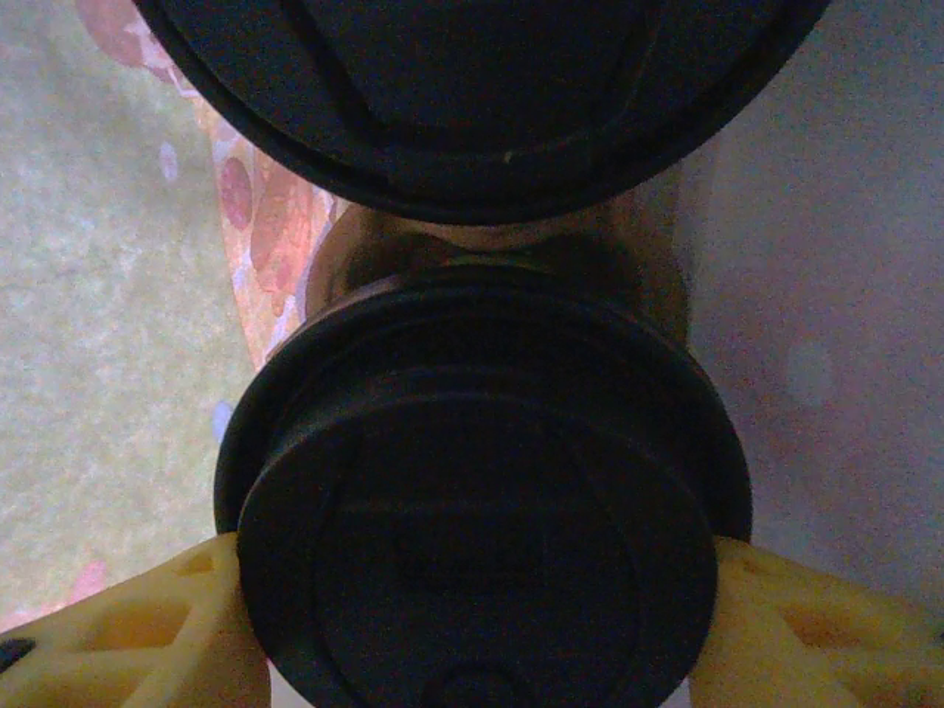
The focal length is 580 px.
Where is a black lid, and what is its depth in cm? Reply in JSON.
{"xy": [480, 478], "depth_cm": 7.2}
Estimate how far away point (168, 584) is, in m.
0.076
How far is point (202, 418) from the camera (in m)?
0.119
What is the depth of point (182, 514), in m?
0.111
